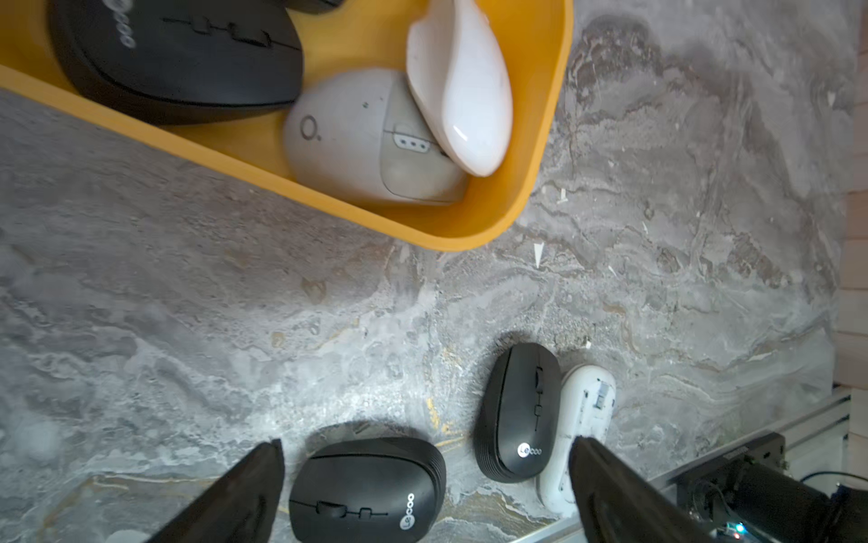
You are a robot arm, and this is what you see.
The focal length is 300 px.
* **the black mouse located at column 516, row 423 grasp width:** 5.6 centimeters.
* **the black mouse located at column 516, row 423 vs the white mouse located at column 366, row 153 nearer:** The white mouse.
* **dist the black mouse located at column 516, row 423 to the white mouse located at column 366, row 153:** 18.9 centimeters.
